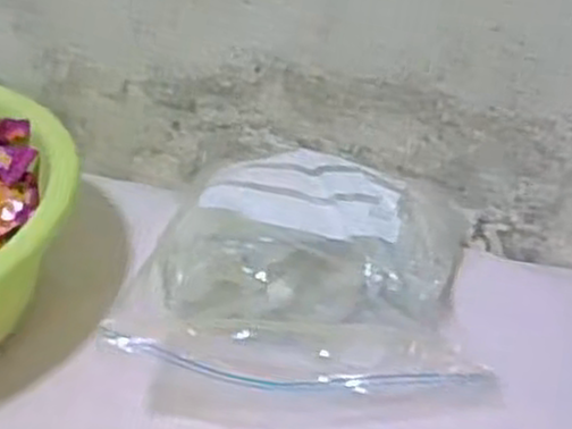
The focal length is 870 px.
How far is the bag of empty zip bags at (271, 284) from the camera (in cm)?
58.7
